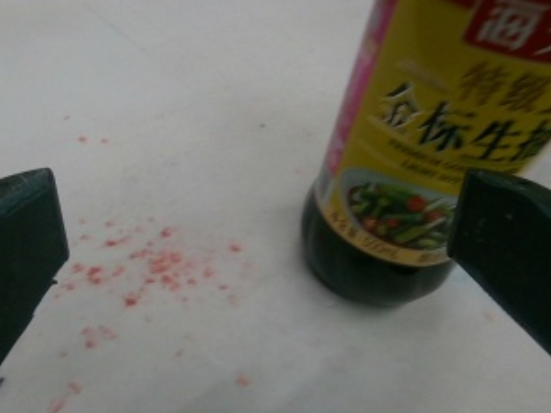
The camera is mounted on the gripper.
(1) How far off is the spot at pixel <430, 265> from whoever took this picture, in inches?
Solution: 6.6 inches.
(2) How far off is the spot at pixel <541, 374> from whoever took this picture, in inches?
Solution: 7.8 inches.
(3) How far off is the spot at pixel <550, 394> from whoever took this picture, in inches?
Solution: 7.5 inches.
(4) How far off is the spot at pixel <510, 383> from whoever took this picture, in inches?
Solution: 7.5 inches.
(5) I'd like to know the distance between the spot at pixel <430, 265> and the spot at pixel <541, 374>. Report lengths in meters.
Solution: Around 0.089 meters.
